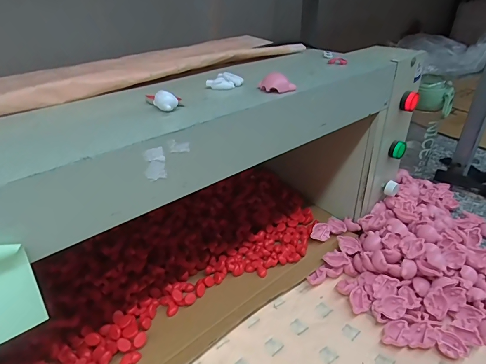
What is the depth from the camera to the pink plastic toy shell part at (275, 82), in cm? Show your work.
Edges: (258, 84), (296, 88)
True size across the line of sight ≈ 3.8 cm
Size in the image = sqrt((296 - 258)^2 + (88 - 84)^2) = 38 px
Focal length ≈ 330 px
Depth = focal length * true size / size in the image = 330 * 3.8 / 38 = 33.0 cm
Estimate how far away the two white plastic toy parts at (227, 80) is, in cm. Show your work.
Edges: (206, 80), (243, 80)
True size across the line of sight ≈ 3.9 cm
Size in the image = 243 - 206 = 37 px
Depth = focal length * true size / size in the image = 330 * 3.9 / 37 = 34.8 cm
